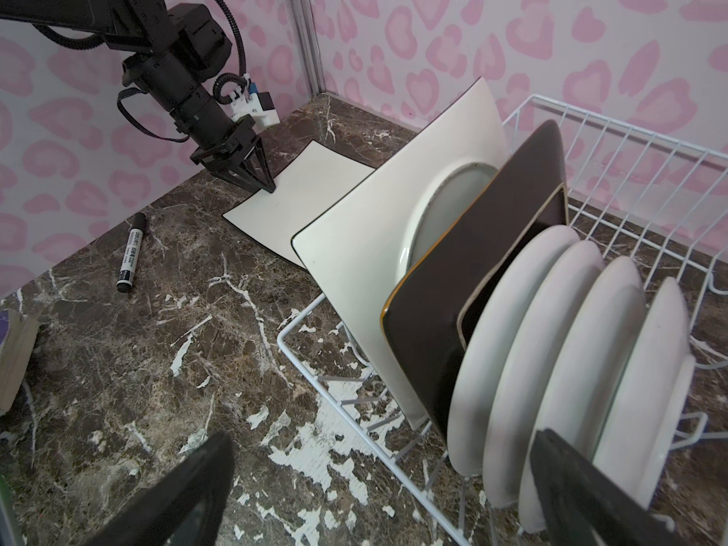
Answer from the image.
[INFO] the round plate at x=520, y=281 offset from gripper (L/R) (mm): right by 86
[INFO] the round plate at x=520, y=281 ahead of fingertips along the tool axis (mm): 98
